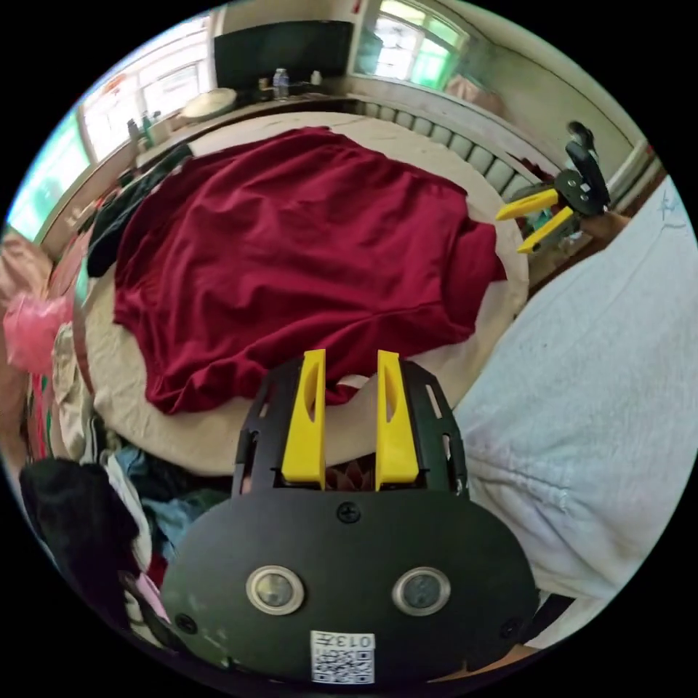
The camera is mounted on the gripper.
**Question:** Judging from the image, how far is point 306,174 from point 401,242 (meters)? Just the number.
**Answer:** 0.250

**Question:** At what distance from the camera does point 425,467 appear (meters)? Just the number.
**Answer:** 0.064

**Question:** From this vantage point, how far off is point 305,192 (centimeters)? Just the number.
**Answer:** 30.2

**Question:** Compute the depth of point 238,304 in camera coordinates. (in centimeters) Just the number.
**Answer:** 23.6

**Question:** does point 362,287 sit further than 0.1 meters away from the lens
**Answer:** yes

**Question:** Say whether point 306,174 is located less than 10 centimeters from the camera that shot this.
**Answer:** no

